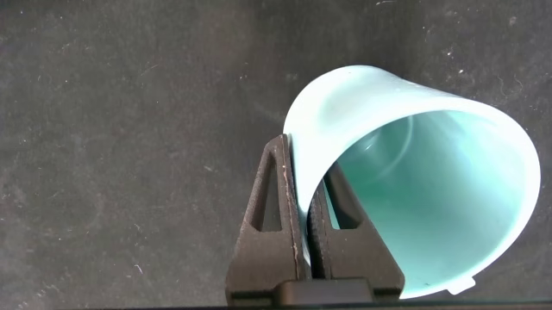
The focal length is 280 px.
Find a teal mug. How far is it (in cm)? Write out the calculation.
Pixel: (434, 154)
Edges: (302, 91), (508, 246)
Size in the image = √((508 - 302)² + (246 - 91)²) = 258 px
Real size ≈ 11.6 cm
Distance = focal length · real size / size in the image = 280 · 11.6 / 258 = 12.6 cm
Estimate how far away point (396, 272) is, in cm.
6.9
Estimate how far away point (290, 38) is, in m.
0.15
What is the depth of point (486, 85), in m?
0.17
